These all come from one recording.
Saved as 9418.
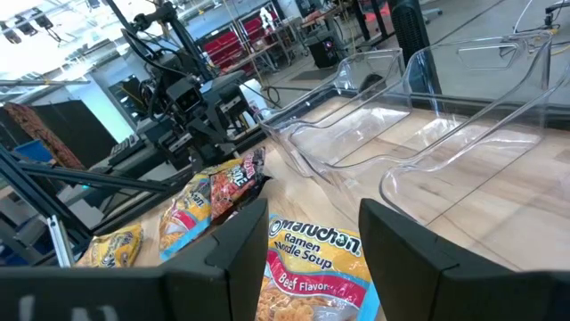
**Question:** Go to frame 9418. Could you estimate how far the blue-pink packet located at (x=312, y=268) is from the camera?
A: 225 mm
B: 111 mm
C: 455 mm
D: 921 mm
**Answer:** A

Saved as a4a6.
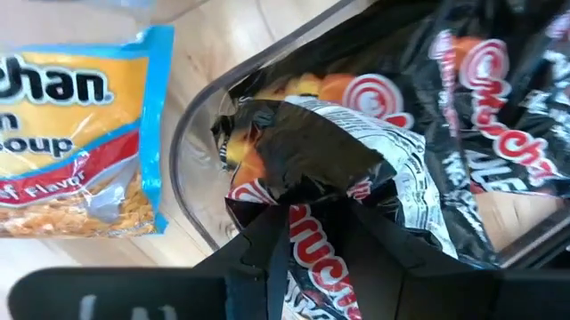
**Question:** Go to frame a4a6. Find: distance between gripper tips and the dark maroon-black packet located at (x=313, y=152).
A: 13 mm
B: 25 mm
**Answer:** B

